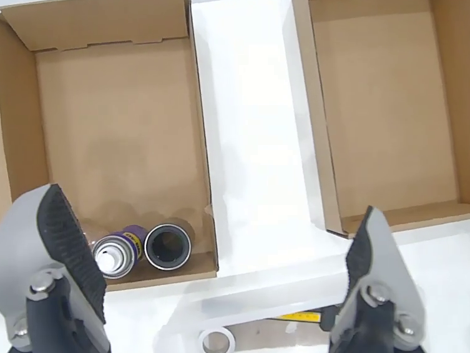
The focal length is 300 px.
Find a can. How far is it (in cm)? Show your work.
Location: (115, 253)
Endpoints: (115, 232), (130, 270)
Size in pixels = √((130 - 115)² + (270 - 232)²) = 41 px
Physical size ≈ 4.1 cm
Distance from the camera = focal length · physical size / size in pixels = 300 · 4.1 / 41 = 30.0 cm
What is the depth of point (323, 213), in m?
0.408
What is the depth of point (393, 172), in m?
0.410
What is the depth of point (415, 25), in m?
0.402
